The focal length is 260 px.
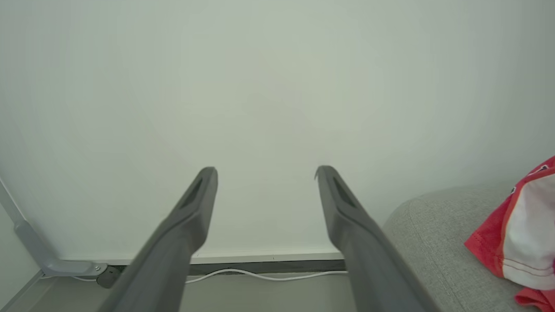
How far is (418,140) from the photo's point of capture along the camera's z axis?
47.9 cm

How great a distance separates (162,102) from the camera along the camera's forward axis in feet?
1.52

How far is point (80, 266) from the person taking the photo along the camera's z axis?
2.078 ft

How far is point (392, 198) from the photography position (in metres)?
0.54

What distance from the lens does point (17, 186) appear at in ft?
1.83

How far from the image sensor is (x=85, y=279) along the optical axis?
0.66 meters

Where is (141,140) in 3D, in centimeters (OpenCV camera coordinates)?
(-27.4, -3.2, 49.9)

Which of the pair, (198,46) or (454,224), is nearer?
(454,224)

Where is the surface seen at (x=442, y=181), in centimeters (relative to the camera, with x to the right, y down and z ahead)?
(31.7, 4.9, 51.1)

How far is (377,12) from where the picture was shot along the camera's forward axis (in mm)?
389

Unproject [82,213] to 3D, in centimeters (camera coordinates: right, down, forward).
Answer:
(-48.0, 14.2, 59.0)

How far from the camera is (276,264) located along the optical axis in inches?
24.26

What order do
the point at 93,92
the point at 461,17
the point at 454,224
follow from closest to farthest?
the point at 454,224 < the point at 461,17 < the point at 93,92

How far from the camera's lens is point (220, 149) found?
0.50 meters

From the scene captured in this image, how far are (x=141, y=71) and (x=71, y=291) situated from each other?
638mm

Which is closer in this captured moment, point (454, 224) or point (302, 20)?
point (454, 224)

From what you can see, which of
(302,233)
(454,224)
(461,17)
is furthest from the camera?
(302,233)

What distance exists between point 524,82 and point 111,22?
683 mm

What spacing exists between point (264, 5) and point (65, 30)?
1.152ft

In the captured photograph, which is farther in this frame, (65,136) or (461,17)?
(65,136)

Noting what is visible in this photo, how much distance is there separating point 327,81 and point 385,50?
3.93 inches

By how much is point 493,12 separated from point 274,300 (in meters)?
0.65

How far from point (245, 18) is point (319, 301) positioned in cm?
56.7
